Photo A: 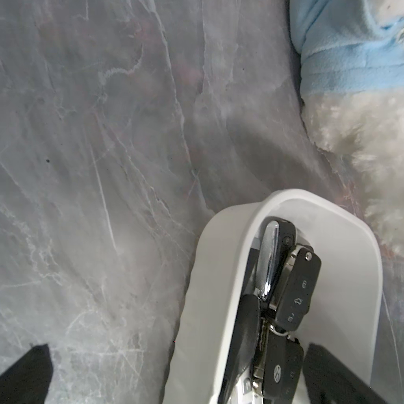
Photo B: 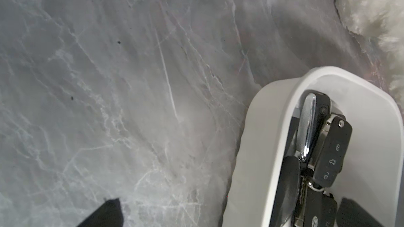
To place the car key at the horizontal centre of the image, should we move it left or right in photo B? left
